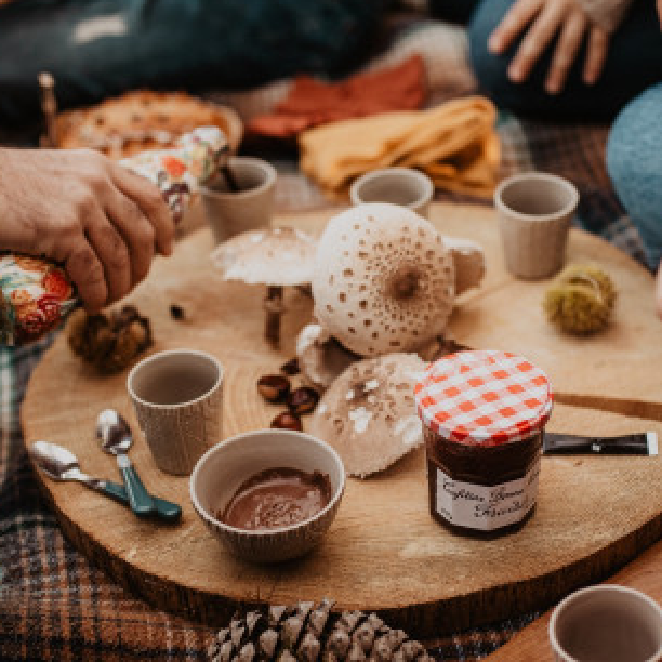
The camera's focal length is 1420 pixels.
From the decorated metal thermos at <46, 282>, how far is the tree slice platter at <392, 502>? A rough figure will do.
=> 23 centimetres.
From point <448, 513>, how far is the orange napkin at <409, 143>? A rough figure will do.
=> 45 centimetres.
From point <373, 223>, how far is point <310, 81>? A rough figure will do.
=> 53 centimetres.
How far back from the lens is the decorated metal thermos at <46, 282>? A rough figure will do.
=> 80 centimetres.
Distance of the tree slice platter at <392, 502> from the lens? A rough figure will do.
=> 78 centimetres.
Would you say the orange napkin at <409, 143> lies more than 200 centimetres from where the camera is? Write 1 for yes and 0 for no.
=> 0
